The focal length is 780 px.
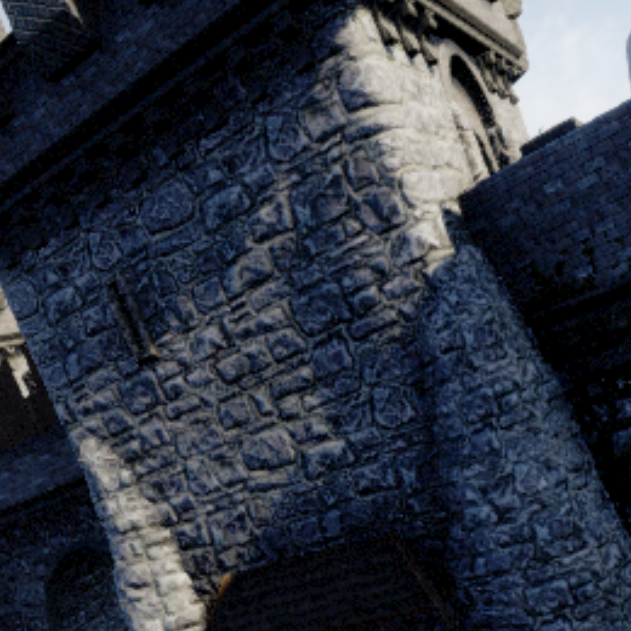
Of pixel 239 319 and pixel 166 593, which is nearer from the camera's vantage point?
pixel 239 319

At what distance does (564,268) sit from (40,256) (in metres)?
10.7

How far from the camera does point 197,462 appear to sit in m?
15.9

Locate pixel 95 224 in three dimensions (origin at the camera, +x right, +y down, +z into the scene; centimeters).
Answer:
(-433, -166, 1641)

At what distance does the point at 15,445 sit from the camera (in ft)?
74.3

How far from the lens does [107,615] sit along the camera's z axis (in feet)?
83.5

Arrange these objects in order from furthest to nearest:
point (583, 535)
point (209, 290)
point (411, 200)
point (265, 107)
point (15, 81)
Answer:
point (15, 81), point (209, 290), point (265, 107), point (411, 200), point (583, 535)

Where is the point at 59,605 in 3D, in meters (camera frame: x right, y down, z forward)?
(-8.15, 9.26, 23.96)

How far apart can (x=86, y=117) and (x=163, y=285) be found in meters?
3.22

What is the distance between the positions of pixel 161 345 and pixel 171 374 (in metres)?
0.61

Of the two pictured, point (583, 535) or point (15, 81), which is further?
point (15, 81)

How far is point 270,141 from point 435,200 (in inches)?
121

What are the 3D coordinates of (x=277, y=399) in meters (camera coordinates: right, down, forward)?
(-0.70, 1.65, 14.80)

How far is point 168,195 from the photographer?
1546 cm

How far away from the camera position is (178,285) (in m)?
15.6

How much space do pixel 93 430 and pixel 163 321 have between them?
3.31 meters

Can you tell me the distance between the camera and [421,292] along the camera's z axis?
1319 centimetres

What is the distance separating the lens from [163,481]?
1643 cm

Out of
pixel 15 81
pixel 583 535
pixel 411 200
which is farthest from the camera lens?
pixel 15 81

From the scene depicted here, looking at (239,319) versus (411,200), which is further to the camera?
(239,319)

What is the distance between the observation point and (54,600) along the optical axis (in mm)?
23500

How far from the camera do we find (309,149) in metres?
13.9

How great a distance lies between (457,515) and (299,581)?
3.64 metres
